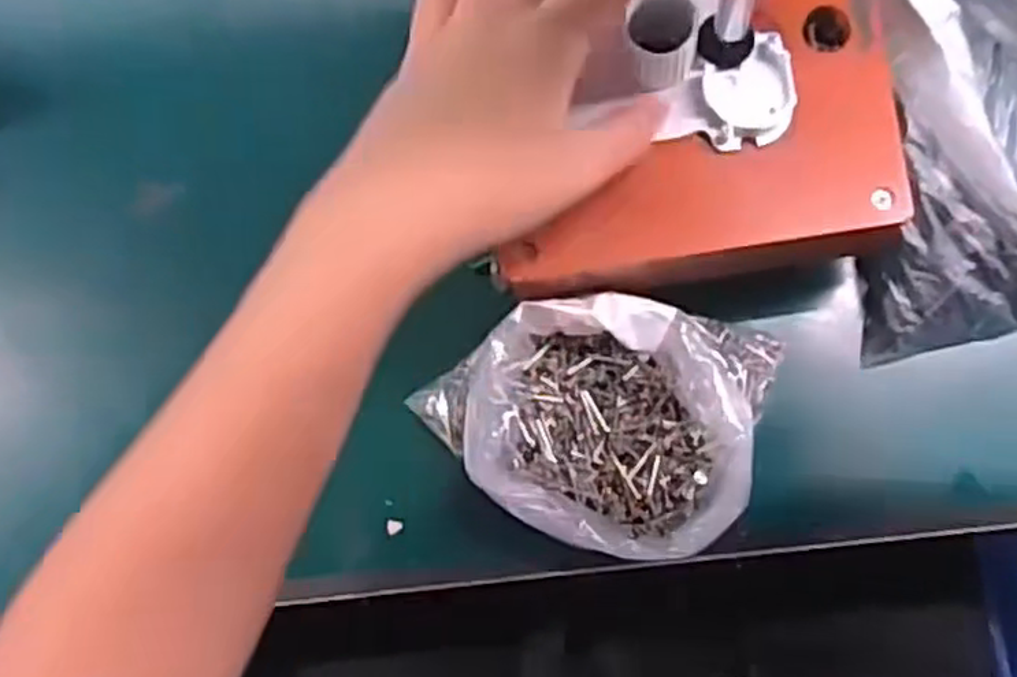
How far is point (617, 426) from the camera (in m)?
0.341
